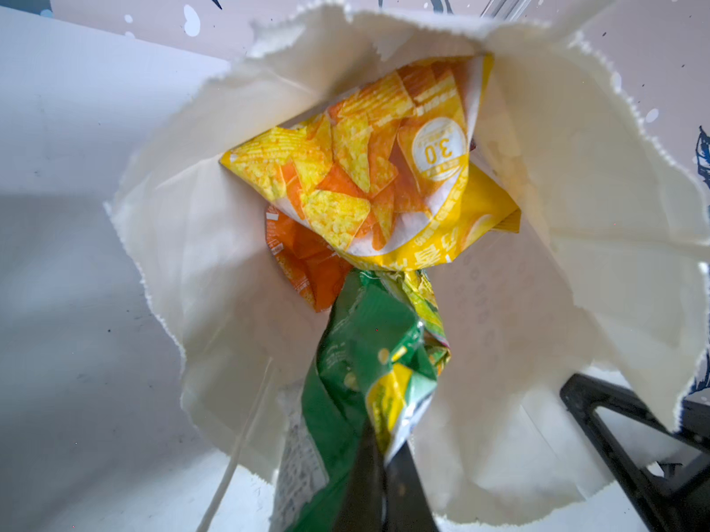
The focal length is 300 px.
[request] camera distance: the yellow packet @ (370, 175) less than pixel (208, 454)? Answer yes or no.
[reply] Yes.
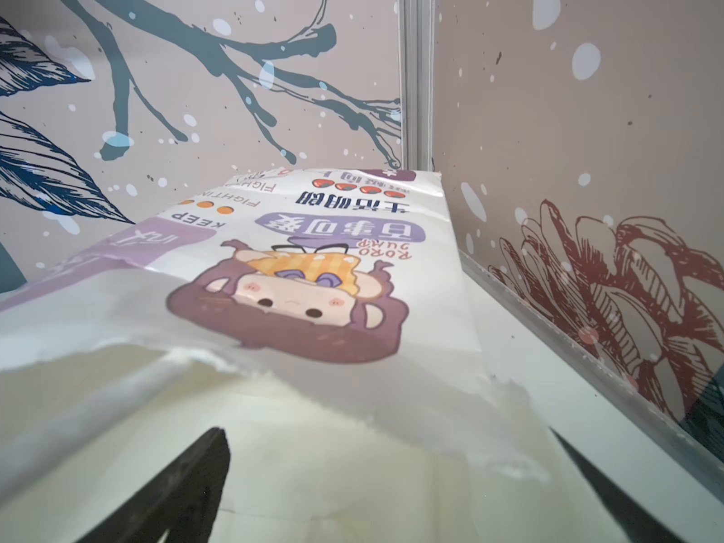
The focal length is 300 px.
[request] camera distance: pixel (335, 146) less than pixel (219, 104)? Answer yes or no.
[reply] No.
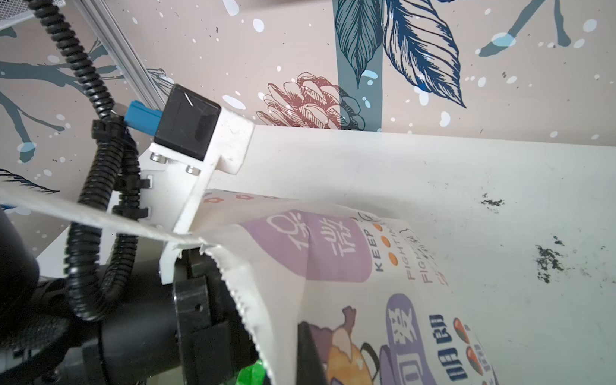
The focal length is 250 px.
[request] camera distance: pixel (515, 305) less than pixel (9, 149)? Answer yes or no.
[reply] Yes.
